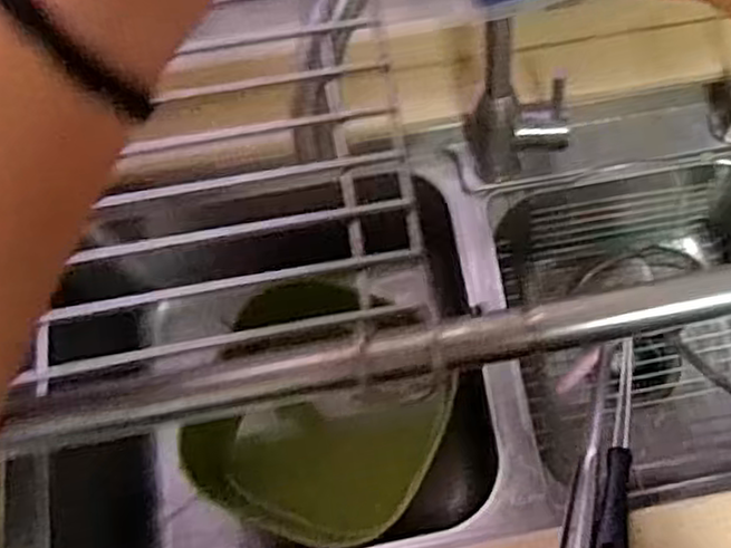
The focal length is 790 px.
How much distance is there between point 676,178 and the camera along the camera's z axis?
831 millimetres

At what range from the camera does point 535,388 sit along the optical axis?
0.760m

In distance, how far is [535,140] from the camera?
74.0 cm

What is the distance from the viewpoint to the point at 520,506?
2.261 feet

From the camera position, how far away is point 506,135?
74.0 centimetres

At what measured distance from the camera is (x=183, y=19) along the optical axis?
0.196m

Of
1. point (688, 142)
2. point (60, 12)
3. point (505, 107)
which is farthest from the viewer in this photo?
point (688, 142)

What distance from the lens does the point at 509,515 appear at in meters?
0.687

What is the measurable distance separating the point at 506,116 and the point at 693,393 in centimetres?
41.0

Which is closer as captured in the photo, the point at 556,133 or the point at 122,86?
the point at 122,86

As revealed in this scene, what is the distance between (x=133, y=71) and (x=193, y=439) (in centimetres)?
71.9

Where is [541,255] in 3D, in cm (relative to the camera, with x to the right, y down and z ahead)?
(20.2, -2.2, 88.9)

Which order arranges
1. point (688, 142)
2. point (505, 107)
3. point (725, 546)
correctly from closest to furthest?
point (725, 546) < point (505, 107) < point (688, 142)

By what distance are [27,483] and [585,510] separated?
1.569 ft

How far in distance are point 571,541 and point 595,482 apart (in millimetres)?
55

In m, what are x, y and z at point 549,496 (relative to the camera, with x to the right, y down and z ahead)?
(0.164, 0.199, 0.690)

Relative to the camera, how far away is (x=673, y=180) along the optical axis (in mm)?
833

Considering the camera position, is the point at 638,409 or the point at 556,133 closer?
the point at 556,133

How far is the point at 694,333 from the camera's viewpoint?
861 mm

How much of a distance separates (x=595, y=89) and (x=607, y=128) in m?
0.044

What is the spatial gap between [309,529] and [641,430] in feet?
1.266

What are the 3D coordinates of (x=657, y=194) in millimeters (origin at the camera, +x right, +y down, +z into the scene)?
(326, -89, 848)

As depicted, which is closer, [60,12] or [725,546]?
[60,12]
